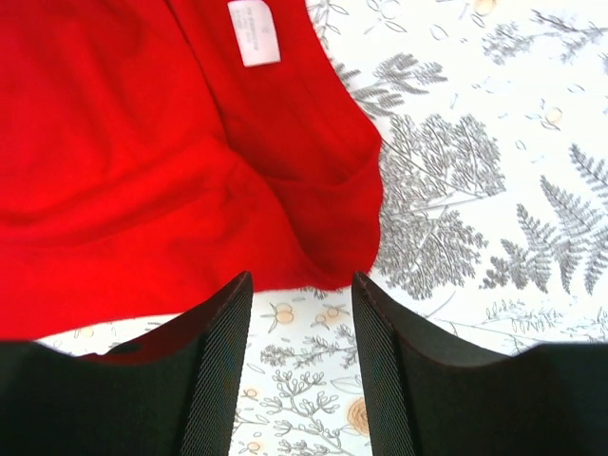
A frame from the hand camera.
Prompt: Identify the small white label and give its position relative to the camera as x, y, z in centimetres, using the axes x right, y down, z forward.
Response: (-2.2, -9.3, 15.9)

